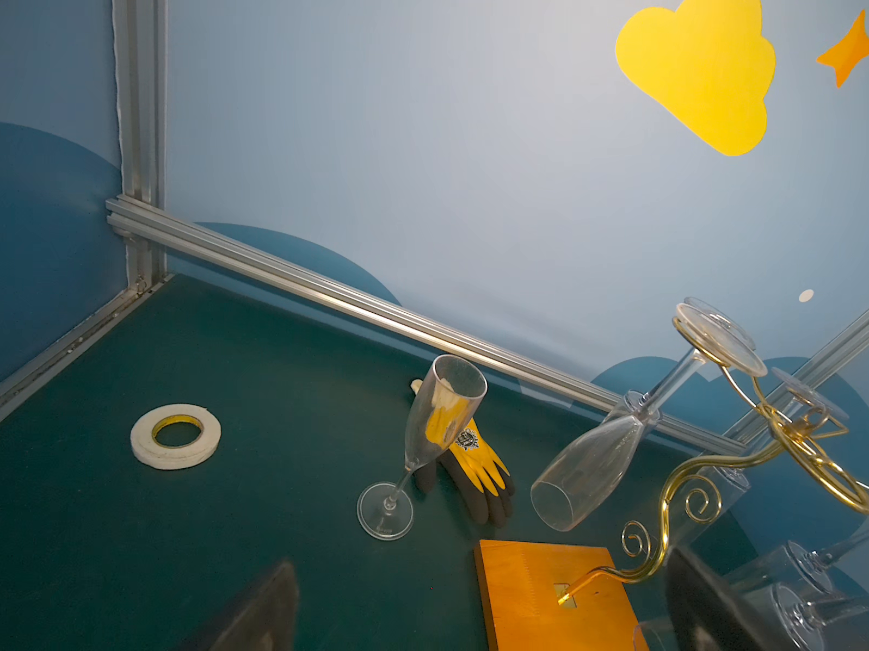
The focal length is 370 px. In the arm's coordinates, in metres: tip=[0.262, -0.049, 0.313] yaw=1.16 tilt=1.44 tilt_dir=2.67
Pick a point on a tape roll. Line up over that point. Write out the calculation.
Tape roll: pixel (164, 457)
Spot straight below the gripper: below the image
Offset right in the image ≈ -0.183 m
Offset up in the image ≈ 0.198 m
Image right, in the arm's axes = (cos(yaw), sin(yaw)) = (cos(1.16), sin(1.16)) = (0.399, 0.917)
Image up, in the arm's axes = (-sin(yaw), cos(yaw)) = (-0.917, 0.399)
Move = offset right × image right + offset up × image up = -0.183 × (0.399, 0.917) + 0.198 × (-0.917, 0.399) = (-0.255, -0.089) m
New position = tip + move = (0.262, -0.049) + (-0.255, -0.089) = (0.007, -0.138) m
Distance to move = √((-0.255)² + (-0.089)²) = 0.270 m
Lined up before moving (within 0.02 m)? 0.270 ≥ 0.02, so no
